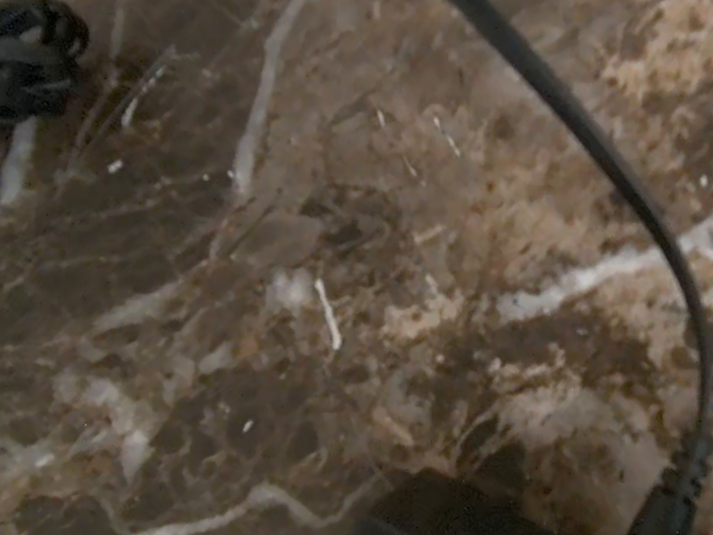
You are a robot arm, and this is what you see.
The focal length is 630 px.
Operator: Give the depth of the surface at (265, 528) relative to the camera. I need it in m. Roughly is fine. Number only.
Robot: 0.12
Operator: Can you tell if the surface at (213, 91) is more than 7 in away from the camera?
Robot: No.
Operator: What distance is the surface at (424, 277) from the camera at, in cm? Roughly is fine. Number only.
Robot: 11
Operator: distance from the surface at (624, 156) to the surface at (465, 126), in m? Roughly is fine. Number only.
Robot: 0.03
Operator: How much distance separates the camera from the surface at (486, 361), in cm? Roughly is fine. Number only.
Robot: 11
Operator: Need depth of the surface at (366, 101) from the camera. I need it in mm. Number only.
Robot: 121
